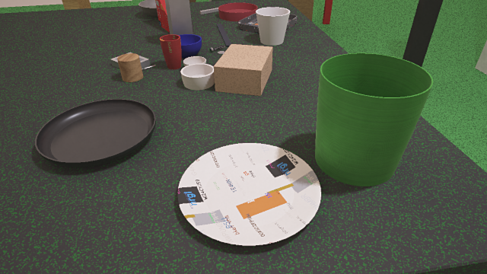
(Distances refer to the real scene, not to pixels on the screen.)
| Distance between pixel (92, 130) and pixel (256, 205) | 0.314m |
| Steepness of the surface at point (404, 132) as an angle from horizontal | 86 deg |
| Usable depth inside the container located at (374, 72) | 0.128m |
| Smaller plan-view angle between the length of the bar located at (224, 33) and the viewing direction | 11 deg |
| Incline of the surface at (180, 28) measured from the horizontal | 90 deg |
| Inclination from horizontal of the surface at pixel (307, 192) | 19 deg |
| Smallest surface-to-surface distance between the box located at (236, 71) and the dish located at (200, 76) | 0.011m |
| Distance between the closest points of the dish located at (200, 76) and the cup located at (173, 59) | 0.055m |
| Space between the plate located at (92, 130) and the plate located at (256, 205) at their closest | 0.091m |
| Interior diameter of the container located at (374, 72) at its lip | 0.125m |
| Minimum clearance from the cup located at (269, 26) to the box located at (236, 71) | 0.145m |
